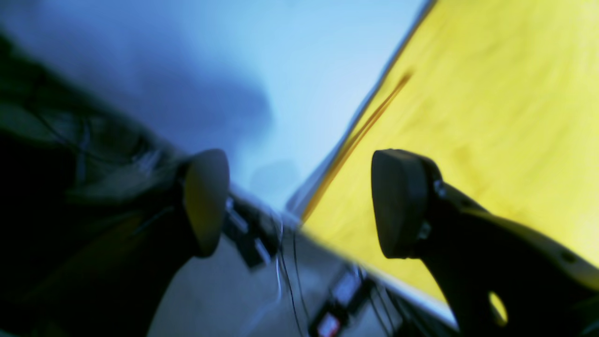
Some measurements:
Measured from the camera, the point at x=306, y=211 is 20.8cm away.
The camera sees the point at x=339, y=188 at a depth of 20.8cm.
Seen from the camera, the point at x=125, y=62 lies at a depth of 19.1cm.
